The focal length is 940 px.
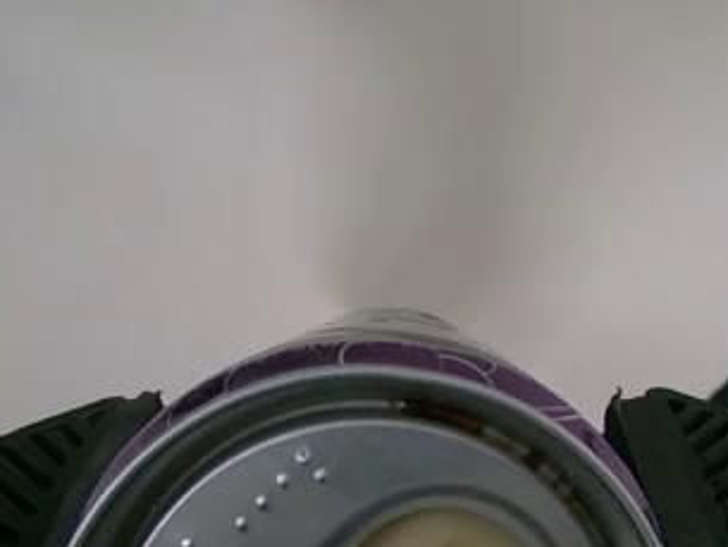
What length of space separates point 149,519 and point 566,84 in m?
0.226

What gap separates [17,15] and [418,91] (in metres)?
0.113

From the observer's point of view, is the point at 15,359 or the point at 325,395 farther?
the point at 15,359

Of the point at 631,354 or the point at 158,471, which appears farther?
the point at 631,354

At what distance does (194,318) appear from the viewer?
0.281 meters

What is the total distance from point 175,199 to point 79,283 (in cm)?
3.7

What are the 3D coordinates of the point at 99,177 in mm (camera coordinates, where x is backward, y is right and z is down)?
(-279, -75, -26)

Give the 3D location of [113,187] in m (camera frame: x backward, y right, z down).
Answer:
(-0.279, -0.071, -0.024)

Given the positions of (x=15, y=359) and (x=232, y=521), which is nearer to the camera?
(x=232, y=521)

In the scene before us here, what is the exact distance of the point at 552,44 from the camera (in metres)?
0.281

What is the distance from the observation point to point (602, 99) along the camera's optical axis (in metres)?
0.282

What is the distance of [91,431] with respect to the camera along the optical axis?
10.7cm

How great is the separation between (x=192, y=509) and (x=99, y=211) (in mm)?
208

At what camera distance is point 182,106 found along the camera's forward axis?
0.279 meters

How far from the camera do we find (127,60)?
279mm

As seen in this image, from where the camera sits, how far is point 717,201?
28.3 centimetres

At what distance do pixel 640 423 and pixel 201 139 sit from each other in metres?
0.200

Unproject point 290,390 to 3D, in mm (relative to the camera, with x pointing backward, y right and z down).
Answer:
(-85, -7, 11)

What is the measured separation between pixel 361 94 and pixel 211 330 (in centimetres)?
8.2

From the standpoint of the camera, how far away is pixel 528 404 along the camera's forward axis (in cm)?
8.4

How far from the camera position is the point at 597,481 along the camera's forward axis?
82 mm
